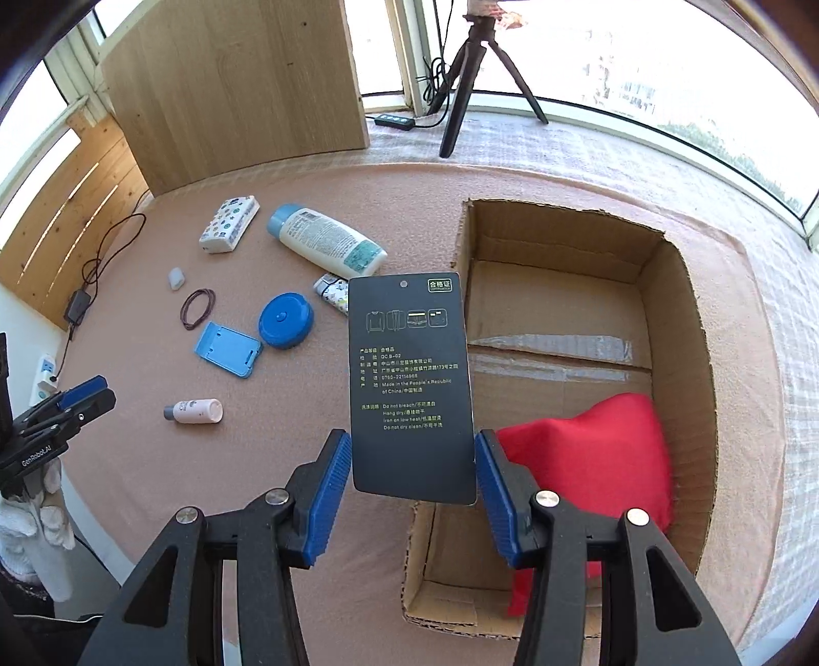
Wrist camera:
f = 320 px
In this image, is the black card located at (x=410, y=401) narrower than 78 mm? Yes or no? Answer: yes
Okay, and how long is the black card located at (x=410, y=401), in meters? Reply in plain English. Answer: The estimate for the length of the black card located at (x=410, y=401) is 0.093 m.
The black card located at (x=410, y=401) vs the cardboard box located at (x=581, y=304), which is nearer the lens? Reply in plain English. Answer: Comparing the black card located at (x=410, y=401) and the cardboard box located at (x=581, y=304), the smaller distance from the camera belongs to the black card.
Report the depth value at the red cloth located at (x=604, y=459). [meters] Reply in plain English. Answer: In camera coordinates, the red cloth located at (x=604, y=459) has a depth of 0.135 m.
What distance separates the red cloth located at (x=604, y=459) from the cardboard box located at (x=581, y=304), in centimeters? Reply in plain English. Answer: As the crow flies, the red cloth located at (x=604, y=459) to the cardboard box located at (x=581, y=304) is 13.2 cm.
